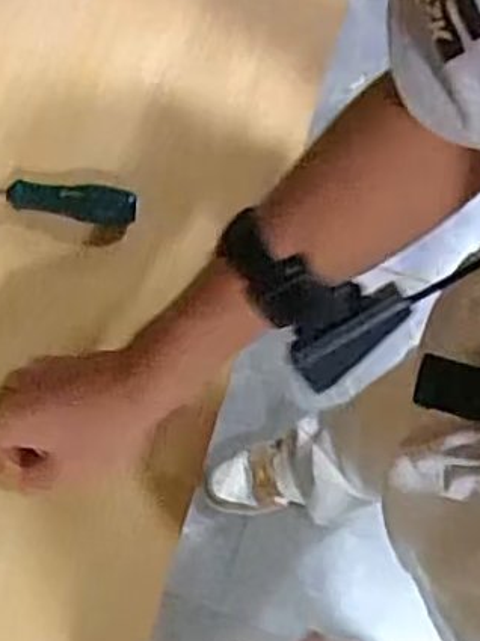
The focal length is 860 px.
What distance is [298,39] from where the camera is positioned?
70.8cm

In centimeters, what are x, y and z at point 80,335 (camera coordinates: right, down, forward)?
(-11.7, 1.1, 62.6)

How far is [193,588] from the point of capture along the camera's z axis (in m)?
1.278

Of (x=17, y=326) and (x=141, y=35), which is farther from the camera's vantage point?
(x=141, y=35)

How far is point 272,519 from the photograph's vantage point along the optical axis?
1352 mm

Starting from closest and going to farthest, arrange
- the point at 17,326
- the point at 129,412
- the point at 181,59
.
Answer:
the point at 129,412
the point at 17,326
the point at 181,59

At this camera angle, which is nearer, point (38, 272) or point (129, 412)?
point (129, 412)

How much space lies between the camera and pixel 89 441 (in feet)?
1.660

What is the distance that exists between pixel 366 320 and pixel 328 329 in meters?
0.020

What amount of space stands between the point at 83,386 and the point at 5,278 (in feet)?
0.537

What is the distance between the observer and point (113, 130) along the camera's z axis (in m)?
0.672

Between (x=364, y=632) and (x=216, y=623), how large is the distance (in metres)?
0.213

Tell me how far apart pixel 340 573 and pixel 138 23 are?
0.913 m

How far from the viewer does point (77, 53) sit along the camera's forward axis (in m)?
0.703

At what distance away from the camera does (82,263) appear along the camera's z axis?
2.077 feet

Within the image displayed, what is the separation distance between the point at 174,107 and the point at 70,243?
0.141m

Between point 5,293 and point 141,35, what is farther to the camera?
point 141,35

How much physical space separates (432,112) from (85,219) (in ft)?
1.095

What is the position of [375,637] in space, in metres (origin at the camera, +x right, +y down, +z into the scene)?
(0.186, 0.445, 1.291)

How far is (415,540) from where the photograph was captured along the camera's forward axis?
62.1 cm

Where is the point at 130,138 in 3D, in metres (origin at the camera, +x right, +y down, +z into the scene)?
(-0.085, -0.143, 0.663)

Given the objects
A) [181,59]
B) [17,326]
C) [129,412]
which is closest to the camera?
[129,412]

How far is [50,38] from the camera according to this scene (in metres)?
0.706
